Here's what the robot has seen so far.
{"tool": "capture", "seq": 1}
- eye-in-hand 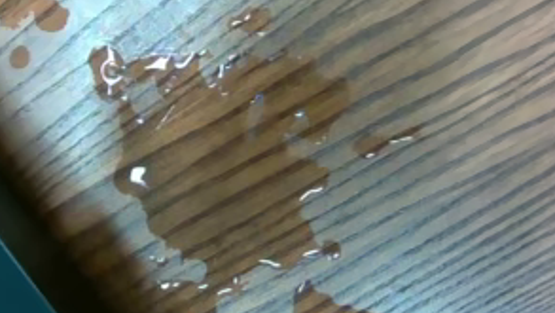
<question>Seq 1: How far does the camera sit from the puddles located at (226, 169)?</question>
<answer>205 mm</answer>
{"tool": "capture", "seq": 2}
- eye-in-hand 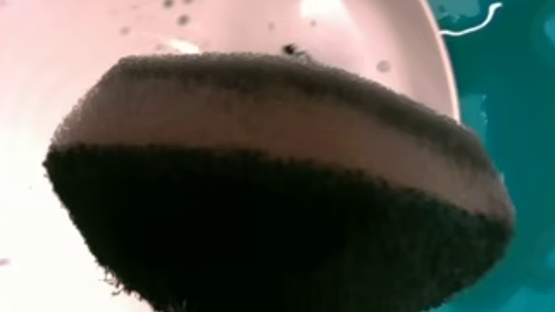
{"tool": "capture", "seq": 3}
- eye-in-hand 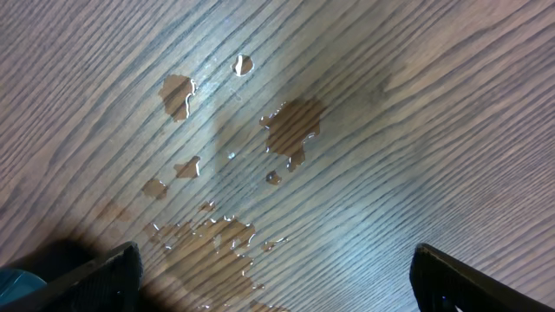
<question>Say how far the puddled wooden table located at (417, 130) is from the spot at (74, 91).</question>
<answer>236 mm</answer>
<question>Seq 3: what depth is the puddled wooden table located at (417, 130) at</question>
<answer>195 mm</answer>
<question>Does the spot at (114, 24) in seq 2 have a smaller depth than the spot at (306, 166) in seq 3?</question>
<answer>yep</answer>
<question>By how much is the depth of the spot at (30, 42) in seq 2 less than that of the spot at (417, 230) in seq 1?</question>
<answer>53 mm</answer>
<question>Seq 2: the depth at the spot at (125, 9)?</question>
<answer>159 mm</answer>
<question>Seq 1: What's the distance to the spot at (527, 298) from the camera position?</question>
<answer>223 mm</answer>
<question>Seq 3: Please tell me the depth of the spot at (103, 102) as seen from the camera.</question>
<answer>190 mm</answer>
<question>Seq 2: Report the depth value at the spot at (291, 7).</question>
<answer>161 mm</answer>
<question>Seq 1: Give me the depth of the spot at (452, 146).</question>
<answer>208 mm</answer>
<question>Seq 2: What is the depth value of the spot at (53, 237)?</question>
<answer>181 mm</answer>
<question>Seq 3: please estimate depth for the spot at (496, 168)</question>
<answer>203 mm</answer>
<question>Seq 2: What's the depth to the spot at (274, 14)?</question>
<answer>161 mm</answer>
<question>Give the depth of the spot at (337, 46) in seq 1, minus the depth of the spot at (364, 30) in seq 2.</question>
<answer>35 mm</answer>
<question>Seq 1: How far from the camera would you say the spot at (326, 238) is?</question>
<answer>213 mm</answer>
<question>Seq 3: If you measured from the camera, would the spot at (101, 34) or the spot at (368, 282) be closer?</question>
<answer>the spot at (101, 34)</answer>
